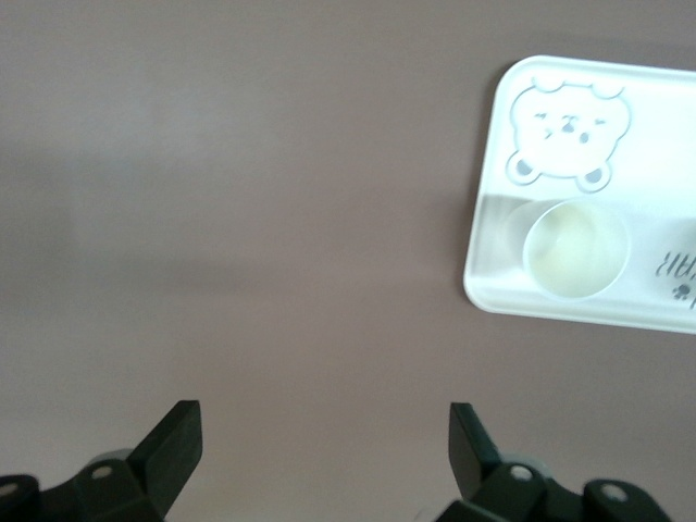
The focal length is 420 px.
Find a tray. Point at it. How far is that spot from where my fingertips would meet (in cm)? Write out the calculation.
Where the fingertips would meet: pixel (325, 425), depth ≈ 16.4 cm
Tray: pixel (663, 141), depth ≈ 35.7 cm
Ahead = object depth - fingertip depth = 35.7 - 16.4 = 19.3 cm
Right of the fingertips ≈ 27.8 cm
Down from the fingertips ≈ -16.8 cm
Distance = sqrt(ahead^2 + right^2 + down^2) = sqrt(19.3^2 + 27.8^2 + (-16.8)^2) = 37.8 cm
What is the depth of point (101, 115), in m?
0.371
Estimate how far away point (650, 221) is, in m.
0.374
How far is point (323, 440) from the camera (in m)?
0.442
